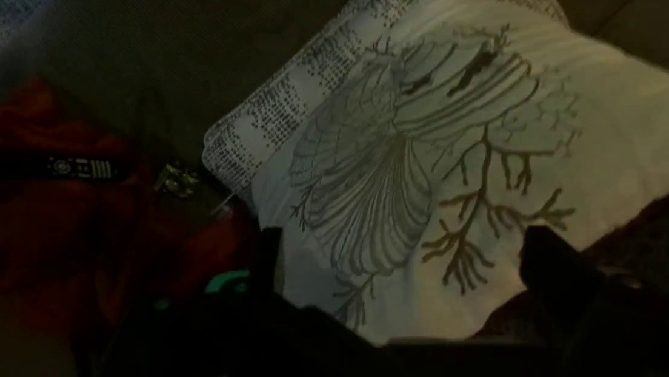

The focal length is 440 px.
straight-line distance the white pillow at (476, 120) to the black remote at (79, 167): 70.2 centimetres
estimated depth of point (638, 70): 37.5 centimetres
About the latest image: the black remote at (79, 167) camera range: 78.6 centimetres
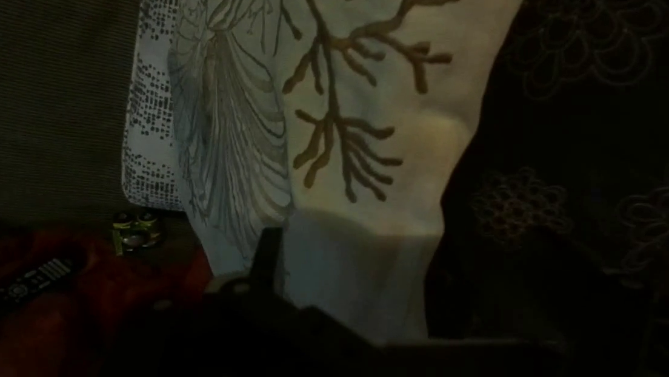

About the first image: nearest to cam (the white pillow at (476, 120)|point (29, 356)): the white pillow at (476, 120)
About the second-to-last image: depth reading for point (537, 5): 62.0 centimetres
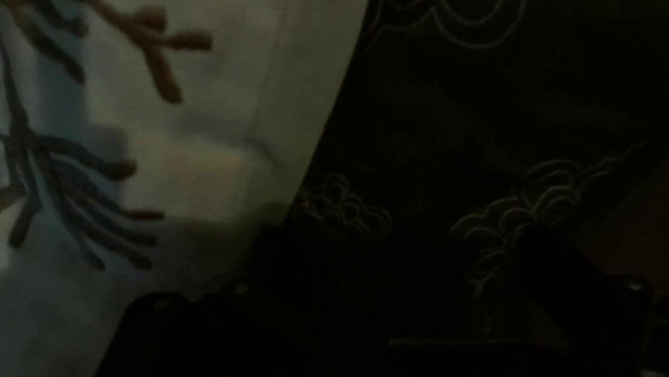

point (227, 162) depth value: 13.3 centimetres
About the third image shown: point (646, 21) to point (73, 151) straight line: 17.1 centimetres
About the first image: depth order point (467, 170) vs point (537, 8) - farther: point (537, 8)
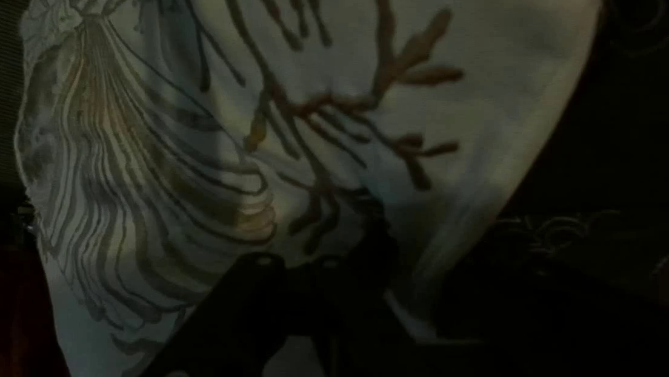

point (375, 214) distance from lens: 13.4 centimetres
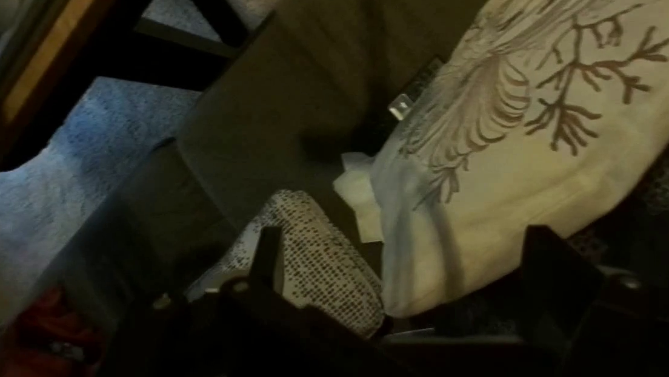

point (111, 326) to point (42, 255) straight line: 99.1 centimetres
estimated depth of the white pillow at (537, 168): 31.6 centimetres
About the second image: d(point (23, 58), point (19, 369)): 46.0 centimetres
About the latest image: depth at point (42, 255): 178.5 centimetres
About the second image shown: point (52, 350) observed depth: 67.5 centimetres
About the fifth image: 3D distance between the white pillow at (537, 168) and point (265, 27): 61.6 centimetres
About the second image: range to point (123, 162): 59.4 centimetres
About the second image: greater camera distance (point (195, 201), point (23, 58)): point (23, 58)
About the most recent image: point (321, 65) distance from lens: 77.0 centimetres
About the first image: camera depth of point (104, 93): 77.2 centimetres
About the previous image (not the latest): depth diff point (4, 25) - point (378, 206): 39.9 centimetres
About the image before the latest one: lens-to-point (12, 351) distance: 59.0 centimetres
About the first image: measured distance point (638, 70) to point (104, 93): 77.0 centimetres
